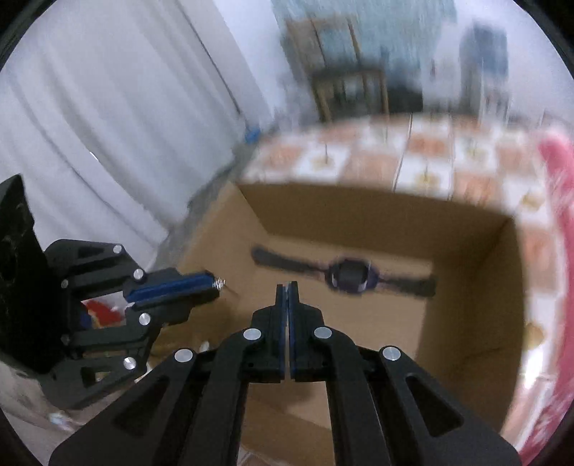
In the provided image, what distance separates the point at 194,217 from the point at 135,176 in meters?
0.449

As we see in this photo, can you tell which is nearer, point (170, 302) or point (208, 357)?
point (208, 357)

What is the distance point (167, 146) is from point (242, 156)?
53.6 cm

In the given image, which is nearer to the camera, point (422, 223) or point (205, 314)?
point (422, 223)

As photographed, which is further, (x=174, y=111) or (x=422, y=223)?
(x=174, y=111)

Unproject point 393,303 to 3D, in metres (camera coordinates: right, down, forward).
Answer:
(0.116, 0.070, 0.209)

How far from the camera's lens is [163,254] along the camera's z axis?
118.8 centimetres

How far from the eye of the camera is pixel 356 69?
2.644ft

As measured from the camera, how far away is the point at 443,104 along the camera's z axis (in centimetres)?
104.6

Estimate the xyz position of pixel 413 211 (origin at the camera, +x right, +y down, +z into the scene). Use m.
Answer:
(0.111, -0.023, 0.167)

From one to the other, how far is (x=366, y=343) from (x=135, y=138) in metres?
1.278

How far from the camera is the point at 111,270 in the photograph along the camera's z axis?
11.3 centimetres

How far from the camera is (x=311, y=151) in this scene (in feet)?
1.359

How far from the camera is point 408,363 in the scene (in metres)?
0.059

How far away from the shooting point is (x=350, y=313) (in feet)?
0.731

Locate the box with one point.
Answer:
[474, 287]

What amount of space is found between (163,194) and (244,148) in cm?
67.0

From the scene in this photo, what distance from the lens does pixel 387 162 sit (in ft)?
1.076
